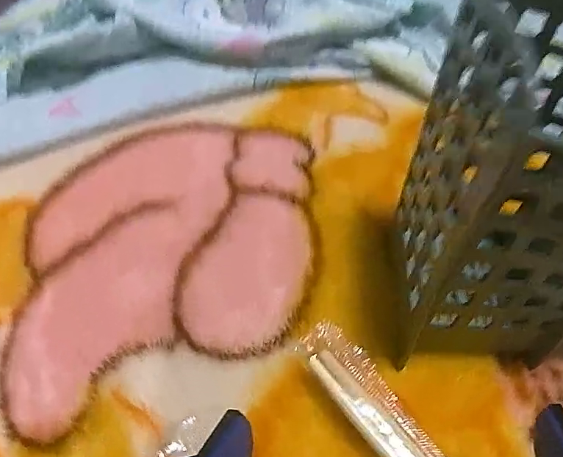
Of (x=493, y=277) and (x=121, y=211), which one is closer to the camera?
(x=493, y=277)

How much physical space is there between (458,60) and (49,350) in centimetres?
17.6

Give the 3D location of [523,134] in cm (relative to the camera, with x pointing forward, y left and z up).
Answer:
(8.4, -4.9, 2.1)

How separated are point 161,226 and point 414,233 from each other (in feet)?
0.36

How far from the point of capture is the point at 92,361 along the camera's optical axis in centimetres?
15.5

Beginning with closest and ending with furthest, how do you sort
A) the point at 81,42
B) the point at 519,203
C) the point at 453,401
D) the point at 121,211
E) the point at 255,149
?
the point at 519,203, the point at 453,401, the point at 121,211, the point at 255,149, the point at 81,42

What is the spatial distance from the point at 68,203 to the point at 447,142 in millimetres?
172

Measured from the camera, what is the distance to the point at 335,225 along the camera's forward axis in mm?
203

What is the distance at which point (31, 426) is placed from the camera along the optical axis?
0.14 metres

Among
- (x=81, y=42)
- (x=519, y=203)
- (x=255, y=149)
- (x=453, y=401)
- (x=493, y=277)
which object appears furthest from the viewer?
(x=81, y=42)

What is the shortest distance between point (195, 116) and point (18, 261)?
0.408ft

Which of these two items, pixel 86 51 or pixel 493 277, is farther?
pixel 86 51

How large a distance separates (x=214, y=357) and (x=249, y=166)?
0.335ft

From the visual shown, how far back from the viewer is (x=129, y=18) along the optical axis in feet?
0.88

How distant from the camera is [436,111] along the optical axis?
147 millimetres

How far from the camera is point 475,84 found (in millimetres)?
112

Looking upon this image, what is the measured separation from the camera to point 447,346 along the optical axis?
0.16 metres

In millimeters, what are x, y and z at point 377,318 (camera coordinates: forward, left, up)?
(173, -37, -35)

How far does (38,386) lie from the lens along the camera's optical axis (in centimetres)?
14.7

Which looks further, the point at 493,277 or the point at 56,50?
the point at 56,50

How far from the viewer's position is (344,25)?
28.0 cm

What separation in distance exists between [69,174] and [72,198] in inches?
0.75

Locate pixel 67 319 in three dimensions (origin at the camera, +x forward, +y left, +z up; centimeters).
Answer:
(16.6, 8.8, -3.2)
